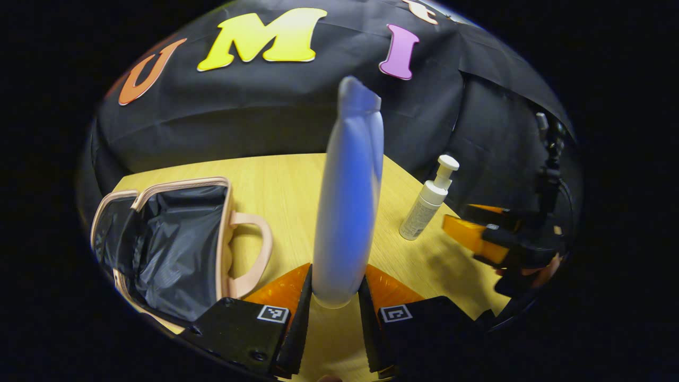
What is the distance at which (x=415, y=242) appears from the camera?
28.9 centimetres

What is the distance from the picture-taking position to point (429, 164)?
2.392 ft

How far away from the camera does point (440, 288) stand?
0.669 ft

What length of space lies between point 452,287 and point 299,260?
27.7 centimetres

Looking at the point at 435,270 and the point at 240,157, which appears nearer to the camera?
the point at 435,270

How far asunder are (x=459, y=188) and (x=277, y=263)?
2.487 feet

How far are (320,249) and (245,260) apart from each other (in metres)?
0.189

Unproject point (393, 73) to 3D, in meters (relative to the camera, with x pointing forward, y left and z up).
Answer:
(0.385, -0.174, 0.433)

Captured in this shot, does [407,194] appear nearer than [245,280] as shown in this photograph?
No

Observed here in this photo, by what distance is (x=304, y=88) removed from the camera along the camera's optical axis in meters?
0.371

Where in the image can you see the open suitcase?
(175, 244)

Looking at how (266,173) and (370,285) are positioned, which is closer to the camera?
(370,285)

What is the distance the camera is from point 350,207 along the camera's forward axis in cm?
8.0

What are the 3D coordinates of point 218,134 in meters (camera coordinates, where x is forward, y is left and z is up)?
(0.370, 0.353, 0.194)

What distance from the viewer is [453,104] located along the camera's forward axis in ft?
1.665

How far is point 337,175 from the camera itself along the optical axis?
78mm

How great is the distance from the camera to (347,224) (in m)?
0.082

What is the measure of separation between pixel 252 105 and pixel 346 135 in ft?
1.440
